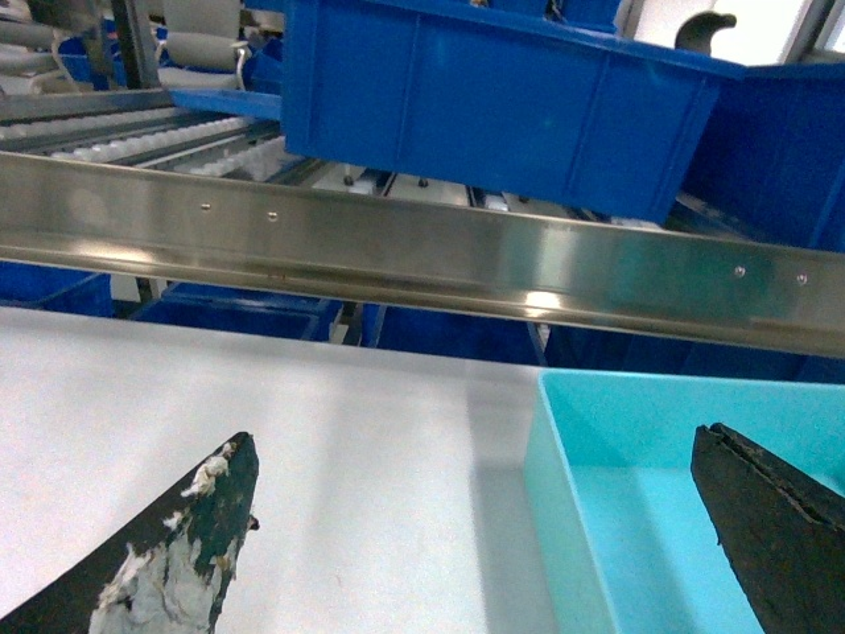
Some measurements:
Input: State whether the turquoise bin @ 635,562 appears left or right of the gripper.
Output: right
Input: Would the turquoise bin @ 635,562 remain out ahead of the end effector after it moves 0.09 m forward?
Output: yes
